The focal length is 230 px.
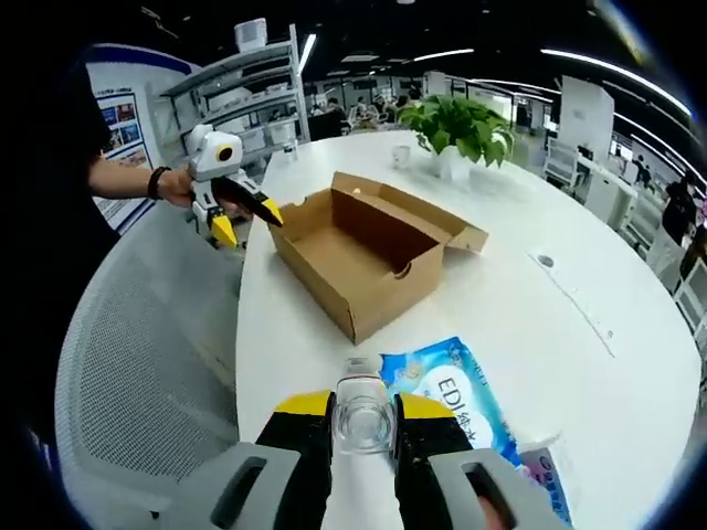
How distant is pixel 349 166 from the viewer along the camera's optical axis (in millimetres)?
855

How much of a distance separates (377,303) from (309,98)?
244.14 inches

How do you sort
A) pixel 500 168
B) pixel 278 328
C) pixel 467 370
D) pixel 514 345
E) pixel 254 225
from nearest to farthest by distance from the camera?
pixel 467 370 < pixel 514 345 < pixel 278 328 < pixel 254 225 < pixel 500 168

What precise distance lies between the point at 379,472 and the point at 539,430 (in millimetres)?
198

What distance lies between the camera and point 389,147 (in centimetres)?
109.1

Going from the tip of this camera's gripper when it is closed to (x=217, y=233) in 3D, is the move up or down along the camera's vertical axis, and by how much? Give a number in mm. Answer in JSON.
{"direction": "up", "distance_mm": 120}

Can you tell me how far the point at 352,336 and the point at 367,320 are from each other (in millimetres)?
28

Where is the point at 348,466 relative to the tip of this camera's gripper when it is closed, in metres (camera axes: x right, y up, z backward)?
(-0.028, -0.135, -0.061)

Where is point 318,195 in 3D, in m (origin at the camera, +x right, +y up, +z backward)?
(-0.094, 0.181, -0.452)

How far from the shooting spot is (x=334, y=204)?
1.584ft

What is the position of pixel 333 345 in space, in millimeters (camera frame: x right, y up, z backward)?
(-41, -81, -300)

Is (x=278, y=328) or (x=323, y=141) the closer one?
(x=278, y=328)

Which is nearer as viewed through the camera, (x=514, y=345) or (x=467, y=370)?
(x=467, y=370)

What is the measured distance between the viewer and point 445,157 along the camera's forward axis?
628 mm

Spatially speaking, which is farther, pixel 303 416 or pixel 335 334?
pixel 335 334

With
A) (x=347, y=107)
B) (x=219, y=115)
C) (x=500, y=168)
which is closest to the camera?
(x=500, y=168)

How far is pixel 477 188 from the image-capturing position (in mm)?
648

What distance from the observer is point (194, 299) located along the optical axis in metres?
0.309

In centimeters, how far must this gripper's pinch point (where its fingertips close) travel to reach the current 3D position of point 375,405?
4.0

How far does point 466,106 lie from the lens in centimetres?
47.5

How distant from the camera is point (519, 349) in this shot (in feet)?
0.868

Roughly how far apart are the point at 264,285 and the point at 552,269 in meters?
0.569

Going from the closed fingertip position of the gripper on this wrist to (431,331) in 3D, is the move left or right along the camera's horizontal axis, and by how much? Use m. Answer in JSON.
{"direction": "right", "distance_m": 0.080}

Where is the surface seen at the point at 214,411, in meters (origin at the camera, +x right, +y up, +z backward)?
(-0.191, -0.163, -0.221)

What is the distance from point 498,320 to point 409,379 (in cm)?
17.8

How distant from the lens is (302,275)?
1.165ft

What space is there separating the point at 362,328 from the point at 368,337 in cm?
2.9
